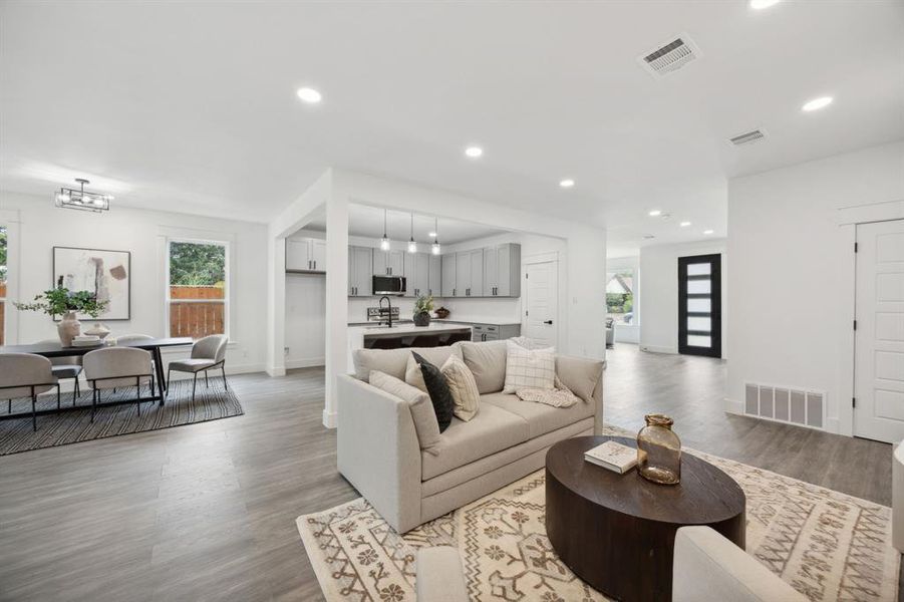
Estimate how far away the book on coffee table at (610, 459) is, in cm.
189.5
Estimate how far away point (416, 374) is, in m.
2.41
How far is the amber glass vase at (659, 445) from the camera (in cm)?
176.2
